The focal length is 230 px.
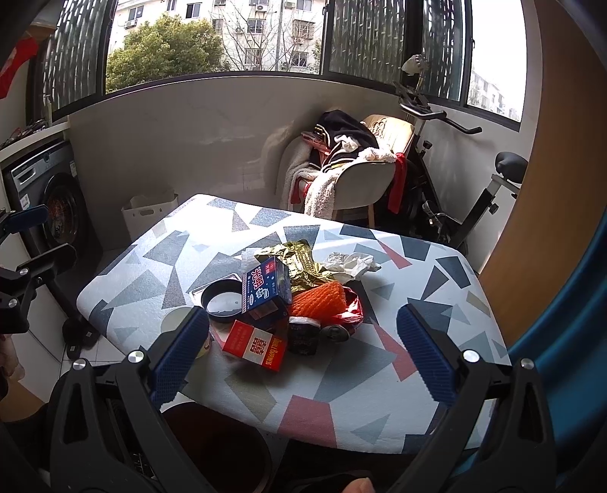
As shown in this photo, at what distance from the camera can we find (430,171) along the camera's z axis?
1.42m

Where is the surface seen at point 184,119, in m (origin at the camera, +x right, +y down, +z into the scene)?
(-0.652, -0.680, 1.029)

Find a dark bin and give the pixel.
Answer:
(224, 451)

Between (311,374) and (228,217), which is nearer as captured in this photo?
(311,374)

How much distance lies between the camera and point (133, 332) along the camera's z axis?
332 mm

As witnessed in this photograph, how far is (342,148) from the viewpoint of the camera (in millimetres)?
1051

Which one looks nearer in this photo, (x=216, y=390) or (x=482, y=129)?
(x=216, y=390)

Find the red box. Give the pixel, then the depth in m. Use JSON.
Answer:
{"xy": [253, 344], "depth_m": 0.321}

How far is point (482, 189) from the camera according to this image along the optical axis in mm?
1022

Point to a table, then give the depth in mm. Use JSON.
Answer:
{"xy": [436, 273], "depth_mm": 540}

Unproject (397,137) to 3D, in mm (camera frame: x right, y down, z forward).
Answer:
(494, -560, 1071)

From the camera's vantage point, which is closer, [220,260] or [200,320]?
[200,320]

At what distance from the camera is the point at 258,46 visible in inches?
42.26

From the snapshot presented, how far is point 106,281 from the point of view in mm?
413

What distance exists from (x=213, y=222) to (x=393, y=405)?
2.100 feet

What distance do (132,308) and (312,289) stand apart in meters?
0.37

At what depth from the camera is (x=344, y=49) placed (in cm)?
122.2

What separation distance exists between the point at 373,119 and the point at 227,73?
904mm

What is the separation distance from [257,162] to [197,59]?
0.85m

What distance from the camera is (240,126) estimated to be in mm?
1173
